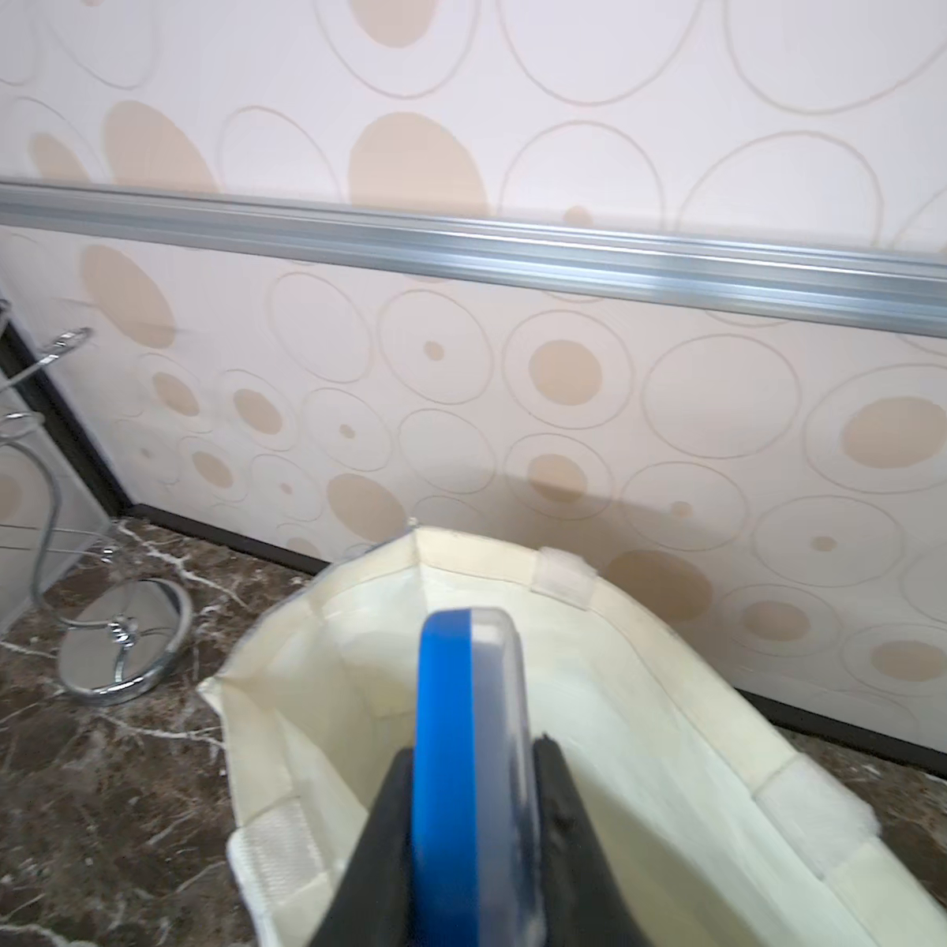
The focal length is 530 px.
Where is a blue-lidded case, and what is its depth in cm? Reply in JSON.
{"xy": [475, 823], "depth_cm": 6.9}
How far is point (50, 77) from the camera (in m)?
0.401
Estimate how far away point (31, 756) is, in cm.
54.3
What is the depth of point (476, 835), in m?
0.068
